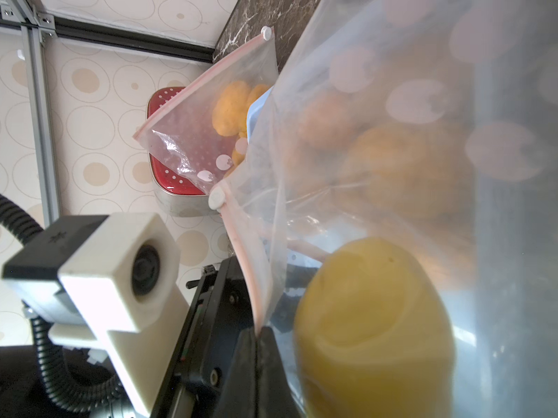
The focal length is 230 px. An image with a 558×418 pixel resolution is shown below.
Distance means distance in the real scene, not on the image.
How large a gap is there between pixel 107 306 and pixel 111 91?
0.722 m

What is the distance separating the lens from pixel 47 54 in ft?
1.675

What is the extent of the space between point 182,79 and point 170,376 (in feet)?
2.489

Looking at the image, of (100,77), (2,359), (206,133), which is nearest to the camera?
(2,359)

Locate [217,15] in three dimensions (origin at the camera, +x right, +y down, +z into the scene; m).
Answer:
(-0.157, -0.453, 0.571)

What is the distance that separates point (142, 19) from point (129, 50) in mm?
88

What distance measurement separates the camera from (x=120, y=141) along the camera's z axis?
1.958ft

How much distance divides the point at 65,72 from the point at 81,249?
733 millimetres

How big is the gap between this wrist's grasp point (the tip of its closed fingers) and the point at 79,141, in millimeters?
708

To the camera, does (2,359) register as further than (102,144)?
No

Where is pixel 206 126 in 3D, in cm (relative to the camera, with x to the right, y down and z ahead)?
(-10.9, -11.5, 34.2)

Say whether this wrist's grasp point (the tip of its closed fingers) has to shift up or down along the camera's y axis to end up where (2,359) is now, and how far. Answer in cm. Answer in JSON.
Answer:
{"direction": "down", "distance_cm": 2.2}

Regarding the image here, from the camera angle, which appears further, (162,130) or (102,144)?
(102,144)

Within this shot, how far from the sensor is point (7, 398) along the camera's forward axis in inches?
3.87

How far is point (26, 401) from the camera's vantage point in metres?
0.102

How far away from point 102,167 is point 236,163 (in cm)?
45.1

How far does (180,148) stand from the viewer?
1.090ft

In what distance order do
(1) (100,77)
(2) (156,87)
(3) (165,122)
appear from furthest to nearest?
(2) (156,87) > (1) (100,77) > (3) (165,122)

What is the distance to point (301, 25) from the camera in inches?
13.28

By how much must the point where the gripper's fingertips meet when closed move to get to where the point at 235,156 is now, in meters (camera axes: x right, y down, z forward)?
(-0.062, -0.128, 0.272)

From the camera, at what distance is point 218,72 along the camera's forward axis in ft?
1.108

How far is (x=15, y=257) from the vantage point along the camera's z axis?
0.065 metres

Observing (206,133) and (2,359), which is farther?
(206,133)

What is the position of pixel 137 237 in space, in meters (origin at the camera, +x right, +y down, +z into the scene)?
(-0.053, 0.010, 0.082)

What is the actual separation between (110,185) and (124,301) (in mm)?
660

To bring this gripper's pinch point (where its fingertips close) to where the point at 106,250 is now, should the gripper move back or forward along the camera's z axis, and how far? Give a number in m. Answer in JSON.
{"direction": "back", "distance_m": 0.021}

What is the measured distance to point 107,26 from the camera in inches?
21.51
